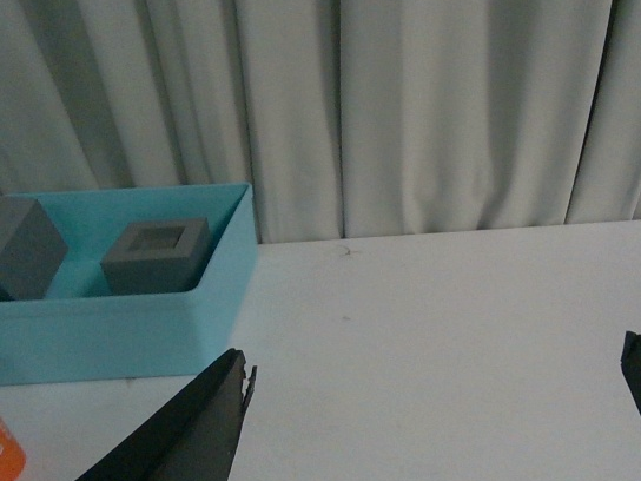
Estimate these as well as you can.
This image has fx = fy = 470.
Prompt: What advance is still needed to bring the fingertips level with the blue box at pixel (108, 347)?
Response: The remaining forward travel before the fingers are even with the blue box at pixel (108, 347) is 247 millimetres.

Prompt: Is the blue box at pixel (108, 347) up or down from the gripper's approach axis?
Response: For pointing at the blue box at pixel (108, 347), the required vertical shift in gripper coordinates is down.

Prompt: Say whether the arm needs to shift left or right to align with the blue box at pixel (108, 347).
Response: To line up with the blue box at pixel (108, 347), the gripper must shift left.

